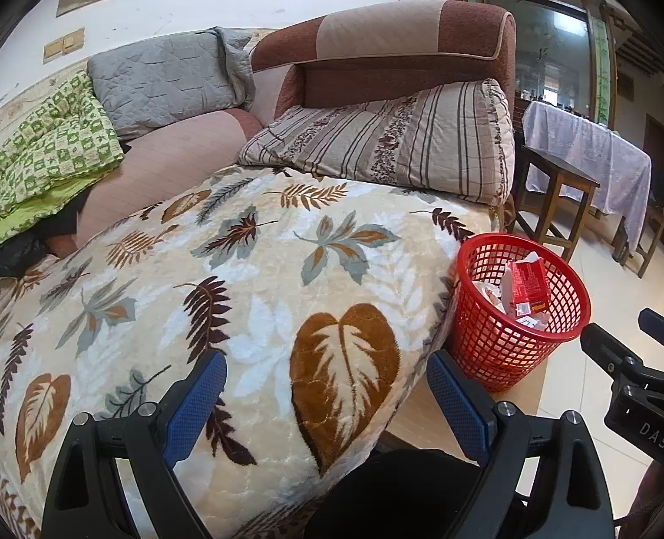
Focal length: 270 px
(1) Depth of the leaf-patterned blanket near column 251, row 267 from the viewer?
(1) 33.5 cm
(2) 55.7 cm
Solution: (1) 33.5 cm
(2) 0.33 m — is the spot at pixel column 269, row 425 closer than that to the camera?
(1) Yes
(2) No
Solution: (1) Yes
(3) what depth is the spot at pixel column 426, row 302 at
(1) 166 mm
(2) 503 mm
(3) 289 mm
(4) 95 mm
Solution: (3) 289 mm
